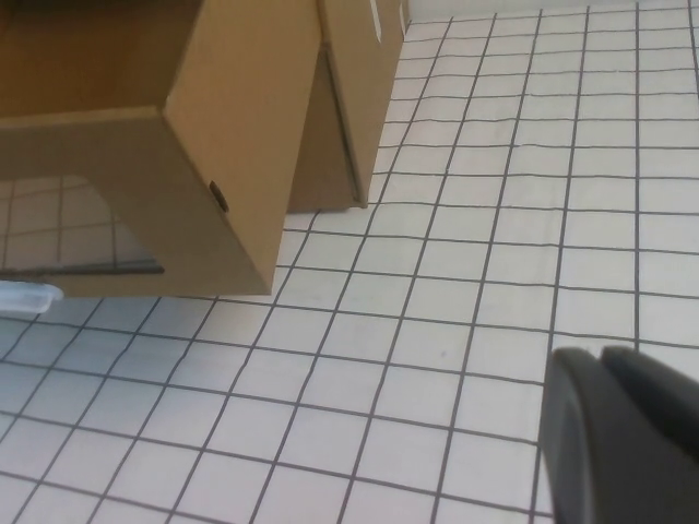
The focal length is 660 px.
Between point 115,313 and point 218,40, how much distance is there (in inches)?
11.55

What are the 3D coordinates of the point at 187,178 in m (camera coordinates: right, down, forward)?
(-0.060, -0.035, 0.257)

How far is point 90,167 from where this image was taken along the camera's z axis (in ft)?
0.842

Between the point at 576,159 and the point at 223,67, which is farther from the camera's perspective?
the point at 576,159

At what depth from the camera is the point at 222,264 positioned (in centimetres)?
31.0

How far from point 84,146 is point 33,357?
29.9 cm

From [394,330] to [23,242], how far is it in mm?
228

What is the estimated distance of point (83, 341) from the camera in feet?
1.616

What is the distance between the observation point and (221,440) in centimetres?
40.2

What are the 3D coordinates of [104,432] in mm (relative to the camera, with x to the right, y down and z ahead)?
(-151, 105, 426)

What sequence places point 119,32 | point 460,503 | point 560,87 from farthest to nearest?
point 560,87 → point 119,32 → point 460,503

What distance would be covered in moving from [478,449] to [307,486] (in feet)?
0.318

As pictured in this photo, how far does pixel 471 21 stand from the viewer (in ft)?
2.402

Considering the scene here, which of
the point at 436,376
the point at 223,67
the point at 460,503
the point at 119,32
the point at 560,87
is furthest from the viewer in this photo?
the point at 560,87

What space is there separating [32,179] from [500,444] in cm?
26.8

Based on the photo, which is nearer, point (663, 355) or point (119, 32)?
point (663, 355)

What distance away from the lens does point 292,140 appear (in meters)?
0.366

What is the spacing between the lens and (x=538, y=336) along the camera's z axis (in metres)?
0.409

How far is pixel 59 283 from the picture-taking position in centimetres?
33.8

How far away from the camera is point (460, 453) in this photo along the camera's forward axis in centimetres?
36.4

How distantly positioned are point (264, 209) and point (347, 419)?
145mm

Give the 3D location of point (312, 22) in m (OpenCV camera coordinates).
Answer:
(-0.017, -0.152, 0.407)
